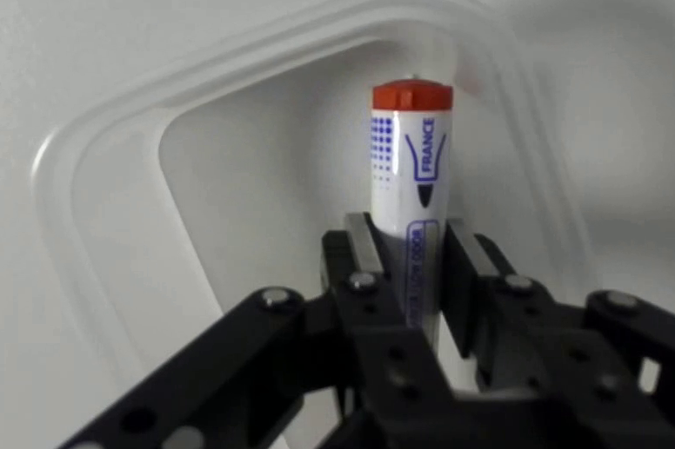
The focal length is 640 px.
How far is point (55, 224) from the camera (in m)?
0.196
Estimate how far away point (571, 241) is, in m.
0.195
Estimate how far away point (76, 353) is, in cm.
21.0
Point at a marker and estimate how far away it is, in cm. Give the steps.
Location: (411, 112)
Edges: (371, 209), (446, 212)
Size in pixels = sqrt((446 - 371)^2 + (212 - 209)^2) = 75 px
Physical size ≈ 1.8 cm
Distance from the camera = focal length * physical size / size in pixels = 640 * 1.8 / 75 = 15.4 cm
